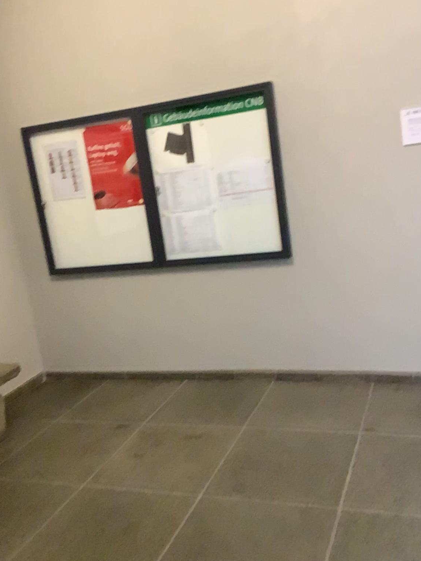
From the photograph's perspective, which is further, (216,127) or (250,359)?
(250,359)

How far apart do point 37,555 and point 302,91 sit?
2.90 m

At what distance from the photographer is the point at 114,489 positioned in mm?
3042

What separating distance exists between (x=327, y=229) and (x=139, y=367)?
1.80 meters

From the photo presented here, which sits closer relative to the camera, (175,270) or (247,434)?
(247,434)

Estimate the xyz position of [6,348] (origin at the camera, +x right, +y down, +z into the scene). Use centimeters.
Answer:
(-157, 52, 454)

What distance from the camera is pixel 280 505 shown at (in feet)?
8.79

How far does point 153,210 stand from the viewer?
4.14 m

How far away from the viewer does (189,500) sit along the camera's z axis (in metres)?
2.84

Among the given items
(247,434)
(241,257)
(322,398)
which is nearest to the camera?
(247,434)

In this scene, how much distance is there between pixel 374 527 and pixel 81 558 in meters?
1.25

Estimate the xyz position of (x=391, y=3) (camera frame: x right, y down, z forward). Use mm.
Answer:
(1033, -1589, 3302)

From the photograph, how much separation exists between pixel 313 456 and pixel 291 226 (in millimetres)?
1482

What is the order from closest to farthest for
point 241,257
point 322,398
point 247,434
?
1. point 247,434
2. point 322,398
3. point 241,257

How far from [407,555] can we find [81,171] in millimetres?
3269

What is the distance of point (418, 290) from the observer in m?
3.62

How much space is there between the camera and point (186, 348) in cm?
433

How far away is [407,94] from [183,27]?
1490 mm

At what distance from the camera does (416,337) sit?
371 centimetres

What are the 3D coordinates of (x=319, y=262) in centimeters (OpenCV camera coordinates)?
(71, -12, 383)

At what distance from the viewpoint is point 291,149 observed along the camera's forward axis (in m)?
3.71

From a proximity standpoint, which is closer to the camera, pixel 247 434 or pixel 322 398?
pixel 247 434

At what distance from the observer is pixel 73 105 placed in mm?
4193
